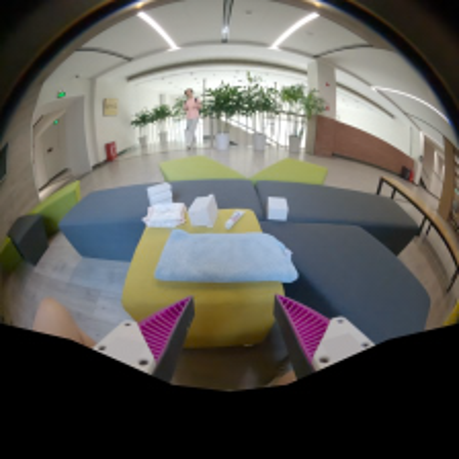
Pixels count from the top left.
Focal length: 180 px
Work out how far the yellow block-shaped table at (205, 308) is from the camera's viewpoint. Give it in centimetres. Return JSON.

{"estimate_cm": 39.5}

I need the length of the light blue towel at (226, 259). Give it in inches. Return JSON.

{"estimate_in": 14.0}

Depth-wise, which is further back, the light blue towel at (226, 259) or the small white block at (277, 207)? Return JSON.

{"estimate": "small white block"}

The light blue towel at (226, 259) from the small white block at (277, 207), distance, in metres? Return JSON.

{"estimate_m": 0.367}

